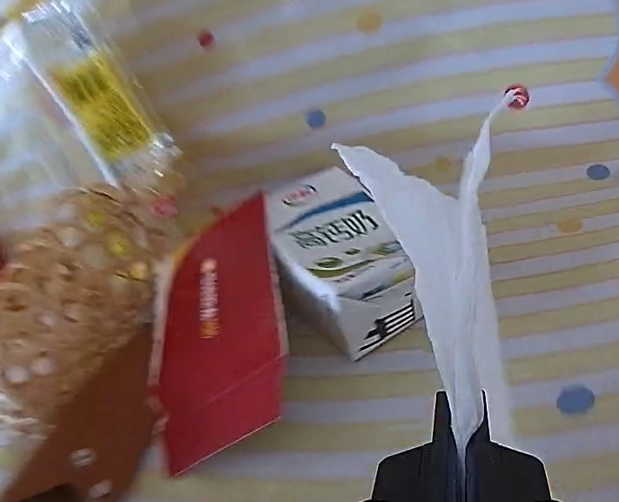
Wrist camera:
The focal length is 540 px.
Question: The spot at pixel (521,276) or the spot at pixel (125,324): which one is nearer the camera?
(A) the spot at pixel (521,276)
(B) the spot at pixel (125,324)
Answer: (A)

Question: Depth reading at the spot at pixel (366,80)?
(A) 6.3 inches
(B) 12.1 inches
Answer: (B)

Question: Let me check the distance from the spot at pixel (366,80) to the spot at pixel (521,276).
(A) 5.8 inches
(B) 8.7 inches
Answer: (A)

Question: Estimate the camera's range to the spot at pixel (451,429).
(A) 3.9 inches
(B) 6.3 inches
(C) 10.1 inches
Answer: (A)

